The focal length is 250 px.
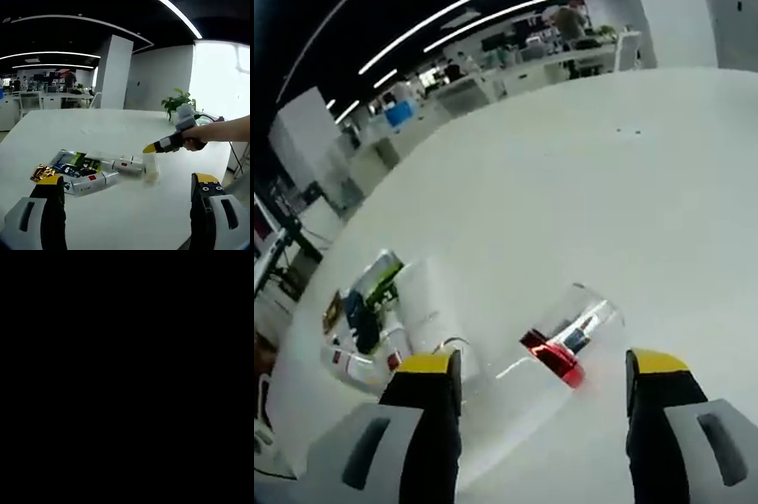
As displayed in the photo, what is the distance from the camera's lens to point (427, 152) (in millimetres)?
689

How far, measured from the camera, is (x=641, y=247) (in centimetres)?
17.6

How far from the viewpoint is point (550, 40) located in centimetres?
297.5

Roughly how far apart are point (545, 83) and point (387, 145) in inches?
87.72

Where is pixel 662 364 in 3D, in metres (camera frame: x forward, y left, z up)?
(0.075, -0.058, -0.045)

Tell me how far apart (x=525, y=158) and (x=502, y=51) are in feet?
16.529

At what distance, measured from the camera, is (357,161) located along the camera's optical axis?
9.671 feet

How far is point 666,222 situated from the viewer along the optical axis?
18.0 cm

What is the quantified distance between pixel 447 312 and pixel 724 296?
0.685ft

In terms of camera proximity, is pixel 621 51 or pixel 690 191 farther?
pixel 621 51

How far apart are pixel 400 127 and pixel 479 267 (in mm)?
2791

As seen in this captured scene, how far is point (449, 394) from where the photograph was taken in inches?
2.96

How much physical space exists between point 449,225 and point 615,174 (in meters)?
0.217

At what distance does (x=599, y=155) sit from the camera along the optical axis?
289 millimetres

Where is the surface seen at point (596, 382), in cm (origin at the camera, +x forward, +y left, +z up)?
(12.9, -5.2, -8.1)

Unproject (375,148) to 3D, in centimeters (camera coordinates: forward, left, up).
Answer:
(294.1, 188.5, 141.9)

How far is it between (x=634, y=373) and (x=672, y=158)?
26.5 cm

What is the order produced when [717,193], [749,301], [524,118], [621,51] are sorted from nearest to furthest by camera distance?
[749,301] → [717,193] → [524,118] → [621,51]

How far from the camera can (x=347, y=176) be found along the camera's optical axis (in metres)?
3.335

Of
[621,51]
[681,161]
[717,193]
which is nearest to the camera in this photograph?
[717,193]

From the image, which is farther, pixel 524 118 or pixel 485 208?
pixel 524 118

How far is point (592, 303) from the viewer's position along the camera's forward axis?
13.3 centimetres

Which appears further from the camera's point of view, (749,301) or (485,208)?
(485,208)
